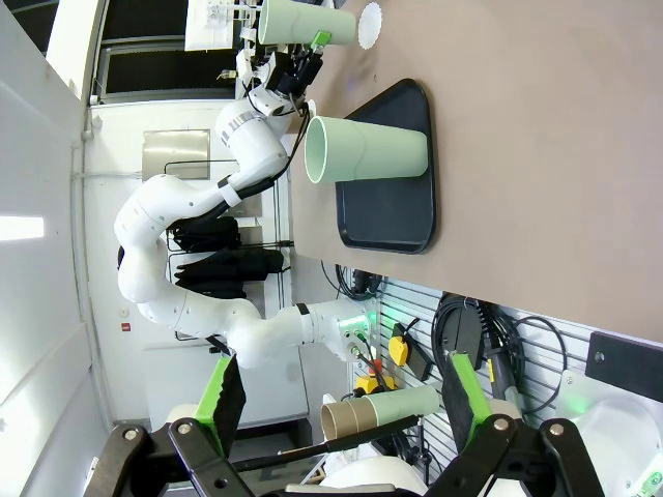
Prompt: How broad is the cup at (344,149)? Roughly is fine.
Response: 3 inches.

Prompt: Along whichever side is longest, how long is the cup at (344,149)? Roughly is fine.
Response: 7 inches.

